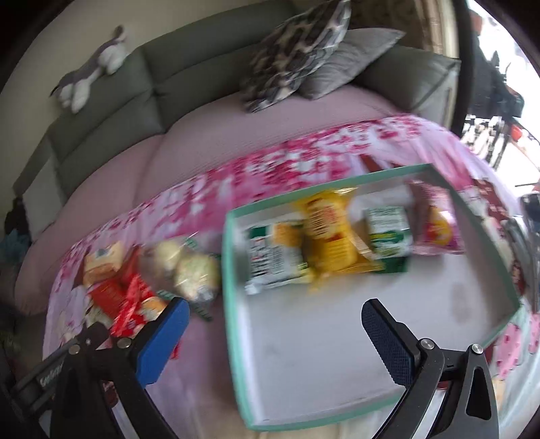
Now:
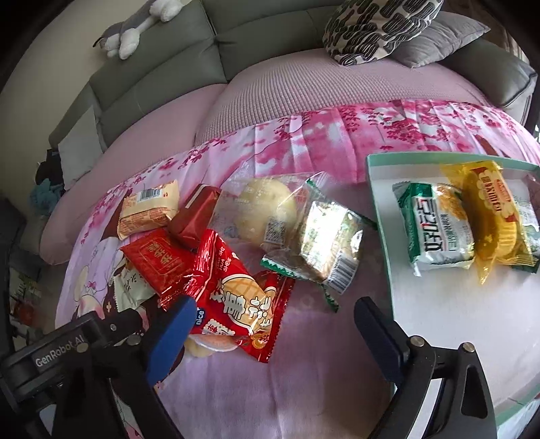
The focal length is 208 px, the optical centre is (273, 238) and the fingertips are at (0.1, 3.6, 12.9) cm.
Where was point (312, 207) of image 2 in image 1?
[183, 259]
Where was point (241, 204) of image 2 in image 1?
[150, 259]
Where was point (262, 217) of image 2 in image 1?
[160, 268]
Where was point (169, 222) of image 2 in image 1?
[116, 273]
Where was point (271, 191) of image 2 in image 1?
[164, 251]
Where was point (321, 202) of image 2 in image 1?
[189, 255]
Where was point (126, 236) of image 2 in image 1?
[91, 285]
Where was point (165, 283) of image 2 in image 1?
[117, 313]
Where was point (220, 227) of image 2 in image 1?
[143, 274]
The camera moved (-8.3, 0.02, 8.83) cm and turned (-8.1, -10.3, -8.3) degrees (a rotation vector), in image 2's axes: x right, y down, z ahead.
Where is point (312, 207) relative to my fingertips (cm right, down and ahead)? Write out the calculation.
Match in image 1: (183, 259)
Lens distortion: too large to triangulate
Estimated depth ~ 13.3 cm
Right of the camera = (x - centre x) * depth / focal length = (312 - 273) * 13.3 / 208 = 2.5 cm
Down from the camera = (y - centre y) * depth / focal length = (207 - 238) * 13.3 / 208 = -2.0 cm
From the fingertips = (right, down, depth) - fingertips = (2.5, -2.0, 13.3) - (0.1, 3.6, 12.9) = (2.4, -5.6, 0.4) cm
If I closed now, would that point be between the fingertips? no
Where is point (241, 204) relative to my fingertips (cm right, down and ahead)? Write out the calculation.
Match in image 1: (150, 259)
Lens distortion: too large to triangulate
Estimated depth ~ 16.1 cm
Right of the camera = (x - centre x) * depth / focal length = (241 - 273) * 16.1 / 208 = -2.5 cm
Down from the camera = (y - centre y) * depth / focal length = (204 - 238) * 16.1 / 208 = -2.6 cm
From the fingertips = (right, down, depth) - fingertips = (-2.5, -2.6, 16.1) - (0.1, 3.6, 12.9) = (-2.6, -6.2, 3.2) cm
If I closed now, would that point be between the fingertips? no
